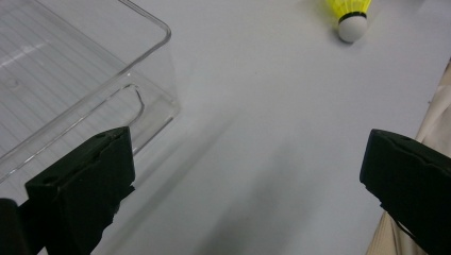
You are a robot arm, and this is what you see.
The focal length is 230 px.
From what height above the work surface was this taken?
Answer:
17 centimeters
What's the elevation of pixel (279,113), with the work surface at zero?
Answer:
0 centimeters
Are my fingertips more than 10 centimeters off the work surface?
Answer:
no
